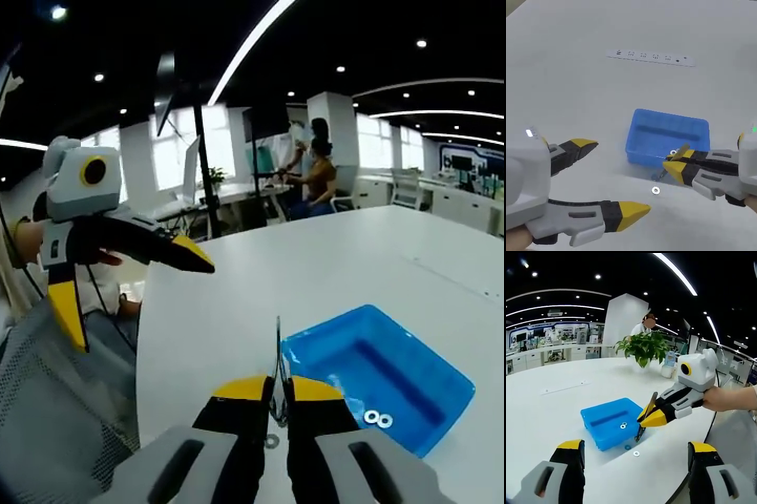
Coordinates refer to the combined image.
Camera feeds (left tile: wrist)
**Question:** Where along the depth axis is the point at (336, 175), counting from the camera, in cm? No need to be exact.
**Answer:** The distance from the camera to the point at (336, 175) is 208 cm.

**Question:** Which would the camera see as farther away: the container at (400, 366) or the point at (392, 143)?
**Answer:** Between the container at (400, 366) and the point at (392, 143), the one lying at greater depth is the point at (392, 143).

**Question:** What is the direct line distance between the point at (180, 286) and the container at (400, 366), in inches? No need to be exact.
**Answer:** distance from the point at (180, 286) to the container at (400, 366) is roughly 17 in

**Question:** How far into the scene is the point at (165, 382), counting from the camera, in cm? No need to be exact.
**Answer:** The point at (165, 382) appears at a camera distance of 22 cm.

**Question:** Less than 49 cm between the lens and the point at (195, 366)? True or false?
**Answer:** True

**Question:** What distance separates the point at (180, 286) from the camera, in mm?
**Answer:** The point at (180, 286) has a depth from the camera of 456 mm.

